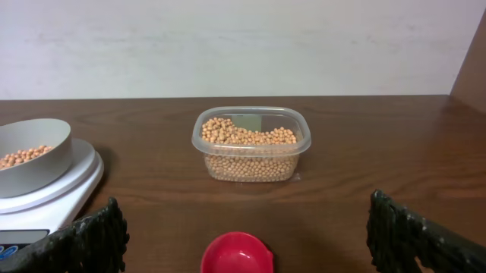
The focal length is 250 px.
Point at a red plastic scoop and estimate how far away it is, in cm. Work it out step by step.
Pixel: (237, 254)
Endpoints: (205, 252), (269, 252)
Span in pixels = 269 - 205 = 64 px
True span ≈ 5.9 cm
Depth = focal length · true span / span in pixels = 250 · 5.9 / 64 = 23.0 cm
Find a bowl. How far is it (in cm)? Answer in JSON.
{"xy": [27, 133], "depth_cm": 33.4}
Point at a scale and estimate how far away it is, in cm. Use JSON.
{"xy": [36, 212], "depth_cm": 27.9}
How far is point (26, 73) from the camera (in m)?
0.57
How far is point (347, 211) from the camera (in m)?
0.30
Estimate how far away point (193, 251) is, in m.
0.26
